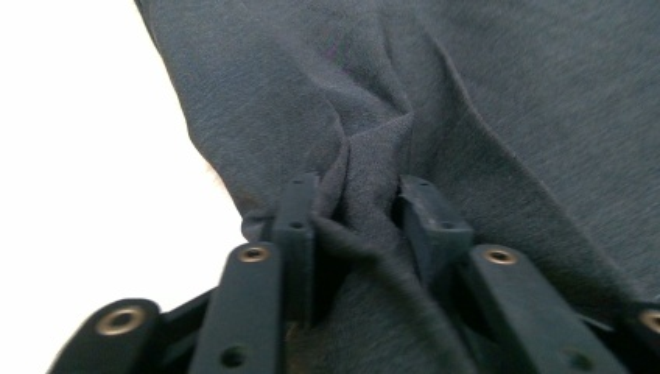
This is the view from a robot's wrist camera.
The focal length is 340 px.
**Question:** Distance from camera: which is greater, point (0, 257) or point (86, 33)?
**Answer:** Point (86, 33)

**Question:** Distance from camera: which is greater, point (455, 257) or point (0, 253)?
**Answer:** Point (0, 253)

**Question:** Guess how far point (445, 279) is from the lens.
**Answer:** 7.7 centimeters

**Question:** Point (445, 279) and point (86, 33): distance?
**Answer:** 25.8 centimeters

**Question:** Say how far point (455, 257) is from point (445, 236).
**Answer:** 0.6 centimeters

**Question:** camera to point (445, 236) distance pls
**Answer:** 7.5 centimeters

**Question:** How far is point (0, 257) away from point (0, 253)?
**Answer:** 0.2 centimeters

